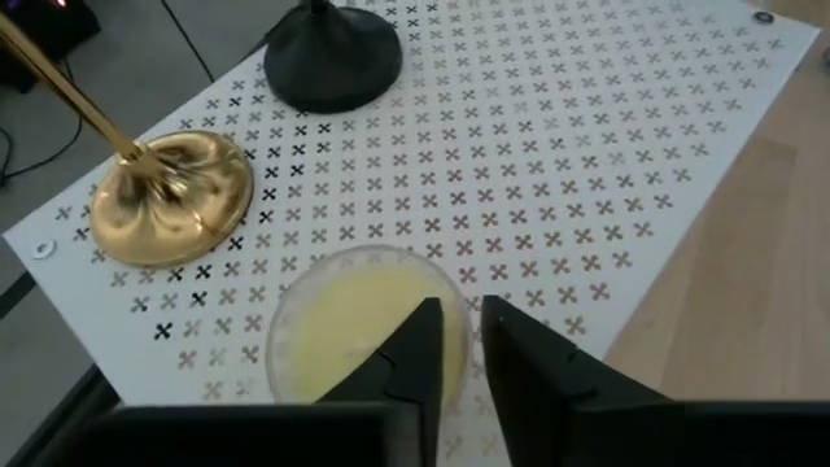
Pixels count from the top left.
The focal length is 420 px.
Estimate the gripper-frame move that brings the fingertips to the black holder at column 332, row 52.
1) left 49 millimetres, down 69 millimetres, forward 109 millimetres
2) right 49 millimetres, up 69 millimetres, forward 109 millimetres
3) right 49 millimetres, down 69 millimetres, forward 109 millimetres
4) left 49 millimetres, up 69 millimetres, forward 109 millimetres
4
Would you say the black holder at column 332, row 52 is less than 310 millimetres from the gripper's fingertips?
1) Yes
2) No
1
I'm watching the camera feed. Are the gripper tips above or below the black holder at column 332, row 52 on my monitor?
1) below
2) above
1
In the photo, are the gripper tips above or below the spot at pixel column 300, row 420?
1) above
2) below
1
